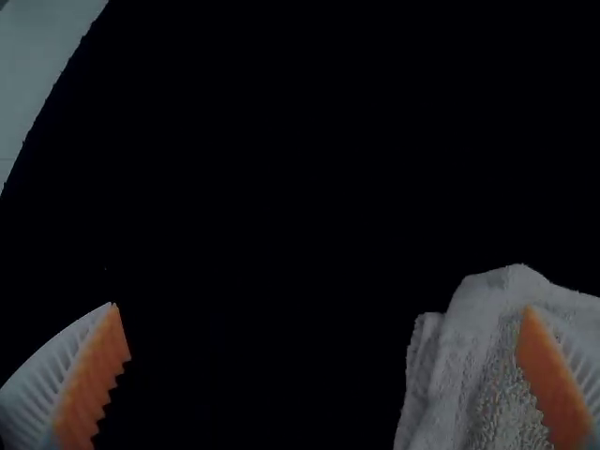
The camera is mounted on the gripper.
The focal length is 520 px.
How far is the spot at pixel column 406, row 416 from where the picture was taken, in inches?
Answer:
7.3 inches
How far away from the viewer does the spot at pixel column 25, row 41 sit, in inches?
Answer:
15.0 inches
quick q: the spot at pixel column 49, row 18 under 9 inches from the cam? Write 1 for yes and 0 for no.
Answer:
0
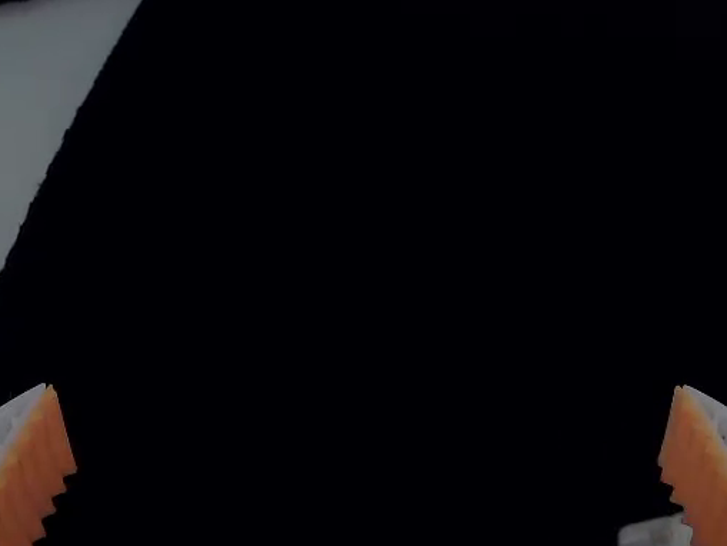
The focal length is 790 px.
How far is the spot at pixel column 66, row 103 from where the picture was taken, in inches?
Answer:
18.6 inches
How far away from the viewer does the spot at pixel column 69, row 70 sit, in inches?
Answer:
19.8 inches
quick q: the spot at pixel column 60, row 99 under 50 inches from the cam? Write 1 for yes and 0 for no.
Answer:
1
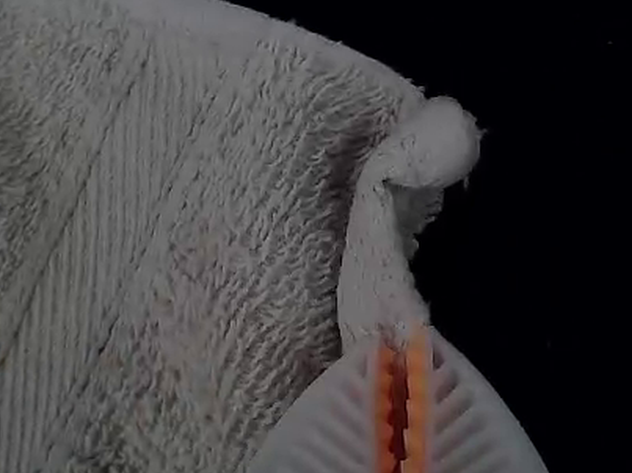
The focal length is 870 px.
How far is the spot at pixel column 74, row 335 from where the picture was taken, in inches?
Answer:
5.1 inches
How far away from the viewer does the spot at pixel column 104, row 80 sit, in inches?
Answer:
5.5 inches
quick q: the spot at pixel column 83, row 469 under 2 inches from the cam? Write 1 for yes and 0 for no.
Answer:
0
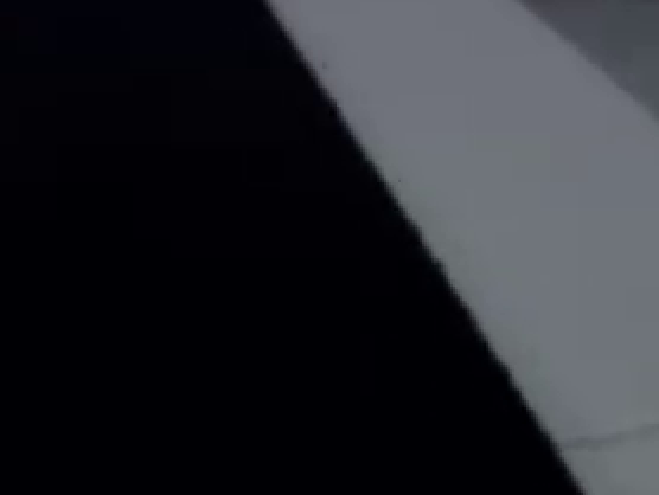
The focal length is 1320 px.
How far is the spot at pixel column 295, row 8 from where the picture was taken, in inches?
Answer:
32.9 inches
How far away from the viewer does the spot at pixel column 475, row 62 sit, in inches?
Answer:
30.2 inches
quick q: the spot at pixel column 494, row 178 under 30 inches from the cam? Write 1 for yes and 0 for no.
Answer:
1
